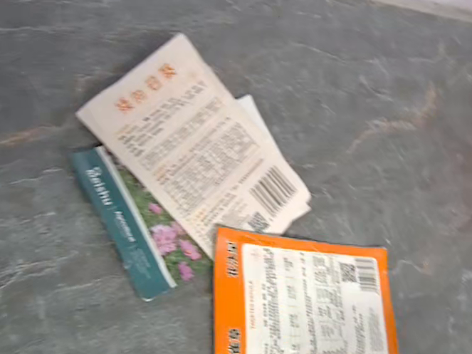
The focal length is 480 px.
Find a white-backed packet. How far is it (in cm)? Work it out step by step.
Location: (192, 140)
Opposite edges: (128, 73), (274, 232)
Apparent size = sqrt((274 - 128)^2 + (232 - 73)^2) = 216 px
Real size: about 16.8 cm
Distance from the camera = focal length * real size / apparent size = 480 * 16.8 / 216 = 37.3 cm
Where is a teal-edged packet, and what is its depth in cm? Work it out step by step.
Location: (128, 227)
Opposite edges: (110, 155), (178, 284)
Apparent size = sqrt((178 - 110)^2 + (284 - 155)^2) = 146 px
Real size: about 10.4 cm
Distance from the camera = focal length * real size / apparent size = 480 * 10.4 / 146 = 34.2 cm
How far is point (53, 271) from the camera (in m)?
0.326
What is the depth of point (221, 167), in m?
0.398
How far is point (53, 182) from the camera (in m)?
0.344
